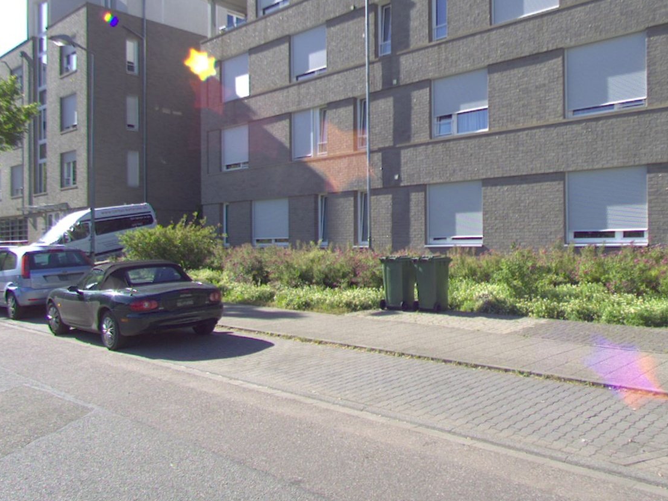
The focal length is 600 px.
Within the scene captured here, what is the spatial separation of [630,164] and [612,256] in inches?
96.1

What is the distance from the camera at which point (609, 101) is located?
13838 millimetres

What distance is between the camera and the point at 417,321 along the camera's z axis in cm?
1016

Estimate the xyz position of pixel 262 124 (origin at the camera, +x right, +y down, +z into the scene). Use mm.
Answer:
(-2735, -4772, 23794)

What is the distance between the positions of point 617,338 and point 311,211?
48.5ft

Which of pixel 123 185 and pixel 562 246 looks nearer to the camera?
pixel 562 246

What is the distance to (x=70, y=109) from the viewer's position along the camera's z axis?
32528mm

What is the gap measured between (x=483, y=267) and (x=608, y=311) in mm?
3764

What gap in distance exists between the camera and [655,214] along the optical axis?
1299 centimetres

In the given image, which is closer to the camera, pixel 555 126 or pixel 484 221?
pixel 555 126

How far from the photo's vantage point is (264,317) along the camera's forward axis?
453 inches

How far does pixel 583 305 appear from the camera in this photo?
9.89 m

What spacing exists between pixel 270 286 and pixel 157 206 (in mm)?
20331

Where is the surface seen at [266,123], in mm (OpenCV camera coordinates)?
(-2553, -4799, 23628)

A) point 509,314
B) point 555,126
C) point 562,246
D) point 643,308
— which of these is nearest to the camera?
point 643,308

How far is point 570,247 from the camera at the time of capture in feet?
47.5

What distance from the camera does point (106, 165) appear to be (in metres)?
31.4

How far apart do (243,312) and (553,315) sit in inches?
235

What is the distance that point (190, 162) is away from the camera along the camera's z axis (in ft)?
113

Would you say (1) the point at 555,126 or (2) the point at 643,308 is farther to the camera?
(1) the point at 555,126

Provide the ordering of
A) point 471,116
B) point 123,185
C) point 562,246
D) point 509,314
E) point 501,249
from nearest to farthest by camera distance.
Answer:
point 509,314, point 562,246, point 501,249, point 471,116, point 123,185

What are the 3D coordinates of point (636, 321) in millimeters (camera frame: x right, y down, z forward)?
(4784, 1099, 9072)

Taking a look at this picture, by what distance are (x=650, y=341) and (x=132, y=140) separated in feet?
96.6
